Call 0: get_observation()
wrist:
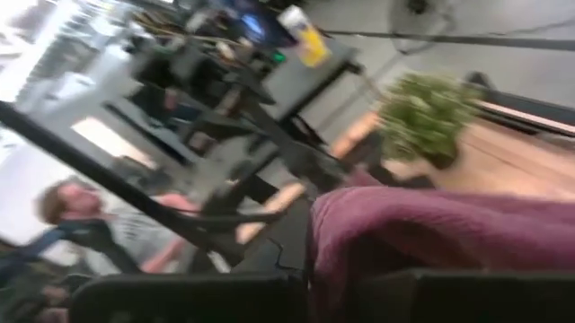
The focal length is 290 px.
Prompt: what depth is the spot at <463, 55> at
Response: 2.23m

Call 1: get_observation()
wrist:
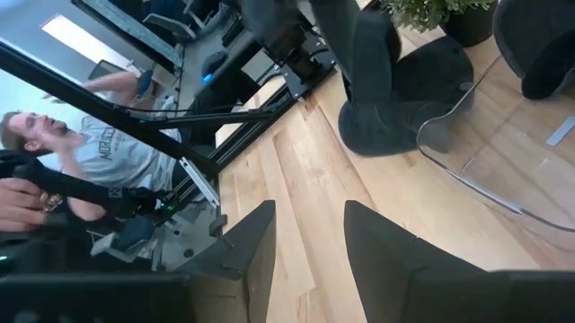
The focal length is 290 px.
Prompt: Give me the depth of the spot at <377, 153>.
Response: 0.47m

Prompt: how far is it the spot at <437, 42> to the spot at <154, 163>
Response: 1.35m

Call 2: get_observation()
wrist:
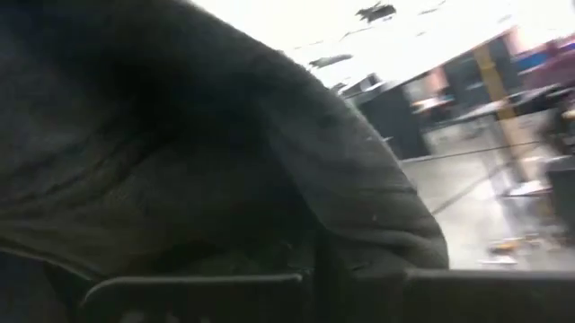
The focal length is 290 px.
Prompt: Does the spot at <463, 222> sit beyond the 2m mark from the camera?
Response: Yep

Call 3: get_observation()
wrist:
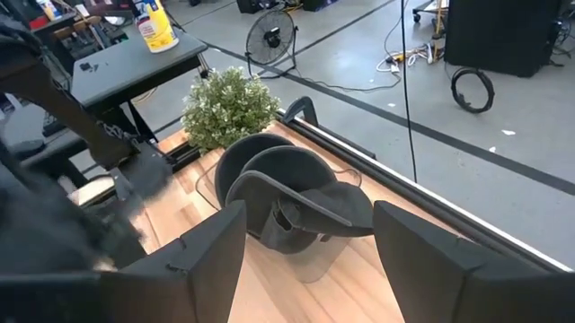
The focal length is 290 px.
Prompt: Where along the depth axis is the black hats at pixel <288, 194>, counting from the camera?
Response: 0.34m

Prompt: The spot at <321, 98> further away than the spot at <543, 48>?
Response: Yep

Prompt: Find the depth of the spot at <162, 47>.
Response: 1.01m

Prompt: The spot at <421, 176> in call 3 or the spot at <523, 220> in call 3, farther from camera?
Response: The spot at <421, 176> in call 3

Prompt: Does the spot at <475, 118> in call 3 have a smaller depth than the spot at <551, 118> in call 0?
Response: Nope

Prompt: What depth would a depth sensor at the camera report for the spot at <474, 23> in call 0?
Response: 2.40m

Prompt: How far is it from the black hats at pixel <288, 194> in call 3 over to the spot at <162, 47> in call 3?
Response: 0.92m

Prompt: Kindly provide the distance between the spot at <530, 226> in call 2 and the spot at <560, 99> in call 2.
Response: 1.00m

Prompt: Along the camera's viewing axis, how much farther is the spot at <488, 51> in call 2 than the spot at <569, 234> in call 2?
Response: 0.58m

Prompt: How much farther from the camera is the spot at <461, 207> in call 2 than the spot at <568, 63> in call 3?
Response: 1.25m

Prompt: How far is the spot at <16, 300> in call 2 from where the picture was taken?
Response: 0.12m

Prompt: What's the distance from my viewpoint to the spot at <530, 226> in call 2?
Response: 2.33m

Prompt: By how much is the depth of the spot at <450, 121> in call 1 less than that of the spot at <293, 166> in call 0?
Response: 0.37m

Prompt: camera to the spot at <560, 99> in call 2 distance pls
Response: 2.15m

